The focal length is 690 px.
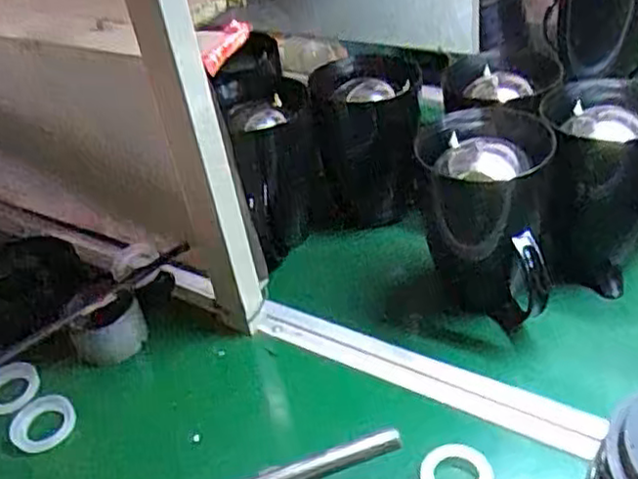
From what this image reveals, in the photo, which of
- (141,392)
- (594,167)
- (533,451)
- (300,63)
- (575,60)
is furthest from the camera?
(300,63)

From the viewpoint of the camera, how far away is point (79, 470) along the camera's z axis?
739 mm

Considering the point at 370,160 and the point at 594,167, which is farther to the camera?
the point at 370,160

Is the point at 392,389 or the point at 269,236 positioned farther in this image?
the point at 269,236

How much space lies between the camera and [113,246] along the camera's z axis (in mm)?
891

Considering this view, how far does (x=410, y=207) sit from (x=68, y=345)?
16.30 inches

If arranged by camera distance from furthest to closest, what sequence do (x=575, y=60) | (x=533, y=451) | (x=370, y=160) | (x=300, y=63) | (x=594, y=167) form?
(x=300, y=63)
(x=575, y=60)
(x=370, y=160)
(x=594, y=167)
(x=533, y=451)

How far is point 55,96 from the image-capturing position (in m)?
0.782

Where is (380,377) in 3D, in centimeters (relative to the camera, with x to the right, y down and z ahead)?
(6.1, 13.6, 68.1)

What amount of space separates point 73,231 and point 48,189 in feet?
0.222

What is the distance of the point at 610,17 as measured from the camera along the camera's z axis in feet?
3.271

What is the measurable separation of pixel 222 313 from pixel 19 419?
0.229m

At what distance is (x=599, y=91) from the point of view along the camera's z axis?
72.3 centimetres

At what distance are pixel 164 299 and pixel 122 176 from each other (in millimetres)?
149

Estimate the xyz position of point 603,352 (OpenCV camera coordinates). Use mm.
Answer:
(287, 114, 689)

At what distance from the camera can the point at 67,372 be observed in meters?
0.750

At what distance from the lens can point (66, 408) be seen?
0.699 m

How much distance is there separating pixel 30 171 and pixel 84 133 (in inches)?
6.76

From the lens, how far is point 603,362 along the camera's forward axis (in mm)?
682

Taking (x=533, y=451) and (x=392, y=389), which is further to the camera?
(x=392, y=389)

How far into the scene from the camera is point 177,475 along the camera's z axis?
707mm

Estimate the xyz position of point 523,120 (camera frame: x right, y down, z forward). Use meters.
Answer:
(0.216, -0.126, 0.726)

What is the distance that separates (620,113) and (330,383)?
406mm
